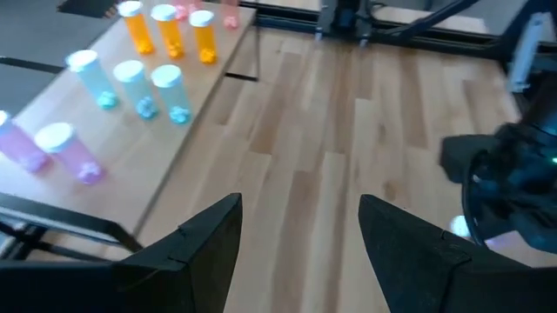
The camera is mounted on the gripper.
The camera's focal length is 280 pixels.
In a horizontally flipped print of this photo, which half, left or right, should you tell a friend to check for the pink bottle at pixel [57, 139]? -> right
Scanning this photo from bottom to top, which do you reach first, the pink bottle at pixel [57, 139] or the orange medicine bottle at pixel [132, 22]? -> the pink bottle
